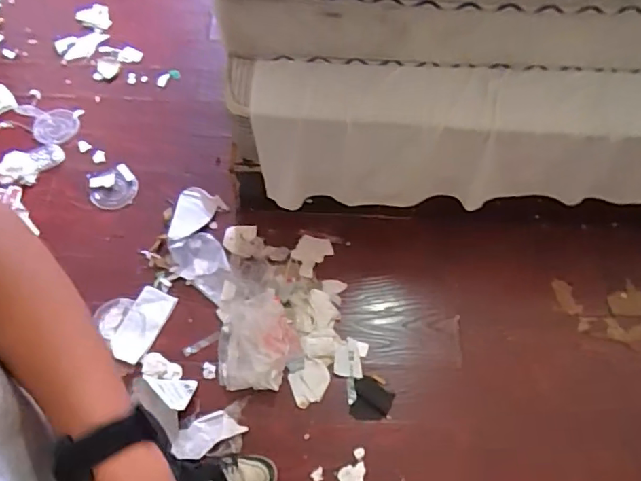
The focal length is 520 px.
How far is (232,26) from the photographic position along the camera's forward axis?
3.931 ft

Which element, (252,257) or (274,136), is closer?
(274,136)

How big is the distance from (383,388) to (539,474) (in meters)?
0.41

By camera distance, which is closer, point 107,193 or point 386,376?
point 386,376

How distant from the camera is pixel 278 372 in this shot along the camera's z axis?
1.30m

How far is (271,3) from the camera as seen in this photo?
1132 mm

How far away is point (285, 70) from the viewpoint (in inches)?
49.12

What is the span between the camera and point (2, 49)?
1.77 metres

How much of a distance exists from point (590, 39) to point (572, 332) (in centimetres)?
75.4

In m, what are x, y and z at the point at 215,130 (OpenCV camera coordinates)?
(-0.347, -0.362, 1.731)

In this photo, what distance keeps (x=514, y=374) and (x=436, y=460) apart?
11.86 inches

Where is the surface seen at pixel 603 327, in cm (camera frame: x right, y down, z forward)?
(78.7, 24.0, 145.4)

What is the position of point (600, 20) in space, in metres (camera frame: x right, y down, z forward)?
(0.645, -0.506, 1.206)

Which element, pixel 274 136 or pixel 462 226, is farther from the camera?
pixel 462 226

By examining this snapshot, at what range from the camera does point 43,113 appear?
5.491 feet

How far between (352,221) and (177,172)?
575 millimetres

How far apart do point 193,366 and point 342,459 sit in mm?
440

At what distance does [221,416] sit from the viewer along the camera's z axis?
1.30 metres

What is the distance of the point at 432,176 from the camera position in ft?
4.54

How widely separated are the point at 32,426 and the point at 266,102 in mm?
963

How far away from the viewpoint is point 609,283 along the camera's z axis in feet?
4.99
